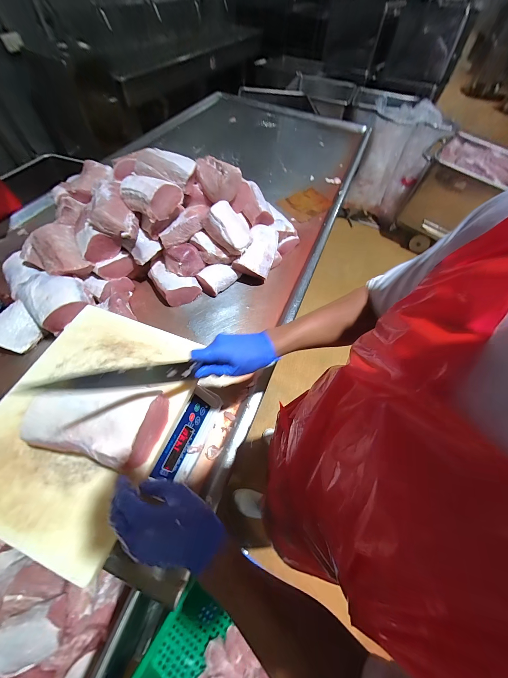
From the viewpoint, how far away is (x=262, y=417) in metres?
1.421

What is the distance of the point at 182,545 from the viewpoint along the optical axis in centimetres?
28.9

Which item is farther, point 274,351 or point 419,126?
point 419,126

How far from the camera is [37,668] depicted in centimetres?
63.6

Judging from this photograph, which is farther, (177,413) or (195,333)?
(195,333)

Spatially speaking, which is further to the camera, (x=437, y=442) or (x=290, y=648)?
(x=290, y=648)

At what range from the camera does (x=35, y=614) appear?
24.26 inches

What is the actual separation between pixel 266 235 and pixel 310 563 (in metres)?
0.836

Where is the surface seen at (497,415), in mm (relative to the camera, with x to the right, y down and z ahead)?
(135, 42, 132)

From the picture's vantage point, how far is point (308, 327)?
0.414m

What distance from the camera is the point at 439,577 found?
0.120m

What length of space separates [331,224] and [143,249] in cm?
76.7

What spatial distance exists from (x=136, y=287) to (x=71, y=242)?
20.5 cm

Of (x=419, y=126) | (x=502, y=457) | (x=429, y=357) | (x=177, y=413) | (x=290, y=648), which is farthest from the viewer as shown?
(x=419, y=126)

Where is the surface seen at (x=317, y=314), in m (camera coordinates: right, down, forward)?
(0.113, -0.044, 0.427)

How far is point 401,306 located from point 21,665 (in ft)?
3.767

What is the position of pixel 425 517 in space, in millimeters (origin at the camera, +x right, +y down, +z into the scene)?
(97, 101, 136)

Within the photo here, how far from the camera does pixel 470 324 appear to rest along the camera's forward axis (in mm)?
172

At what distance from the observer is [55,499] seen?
359 millimetres

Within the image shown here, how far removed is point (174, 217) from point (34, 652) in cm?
119.5

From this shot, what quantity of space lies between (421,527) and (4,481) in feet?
1.802

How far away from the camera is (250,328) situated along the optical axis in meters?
0.745

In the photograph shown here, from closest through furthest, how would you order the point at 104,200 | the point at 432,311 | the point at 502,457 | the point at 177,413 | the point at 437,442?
the point at 502,457 < the point at 437,442 < the point at 432,311 < the point at 177,413 < the point at 104,200
